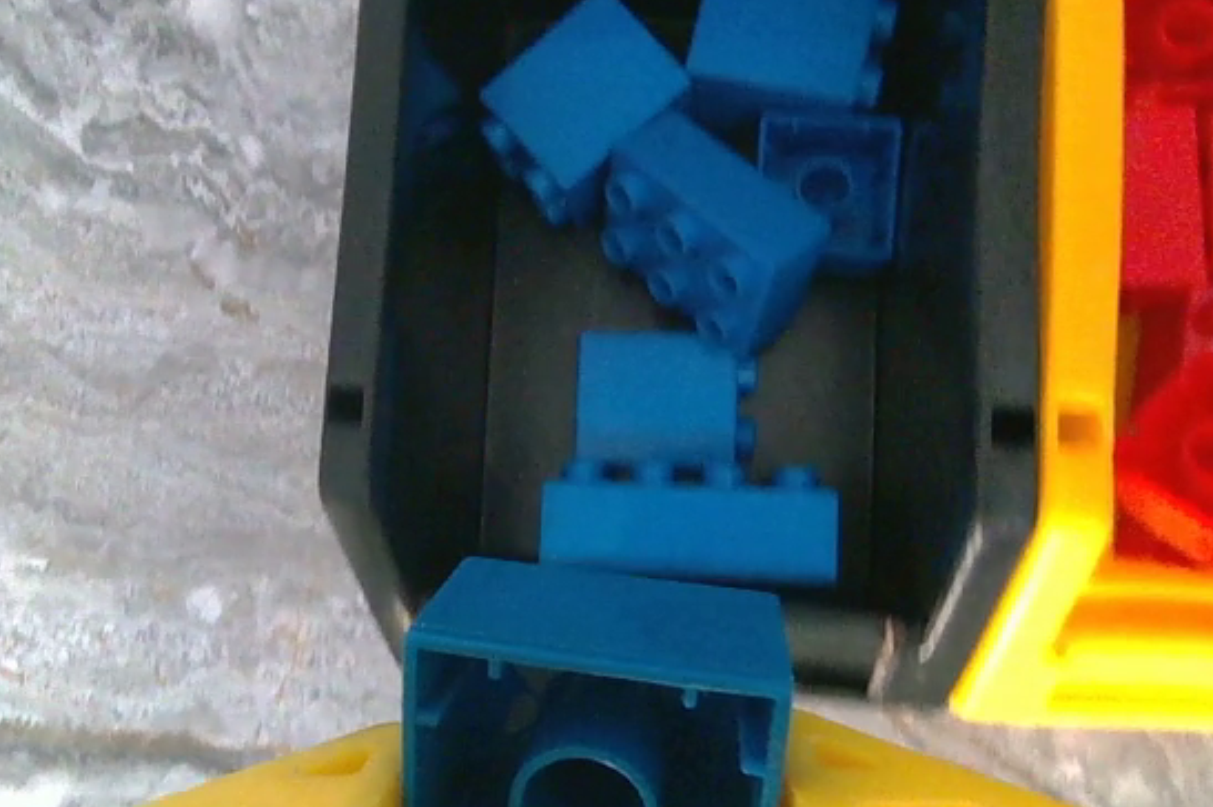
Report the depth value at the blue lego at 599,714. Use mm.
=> Roughly 82mm
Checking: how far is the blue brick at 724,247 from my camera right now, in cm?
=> Roughly 19cm
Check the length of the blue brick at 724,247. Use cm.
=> Roughly 5cm
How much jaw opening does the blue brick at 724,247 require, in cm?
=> Roughly 4cm
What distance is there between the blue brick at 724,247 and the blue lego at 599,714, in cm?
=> Roughly 13cm
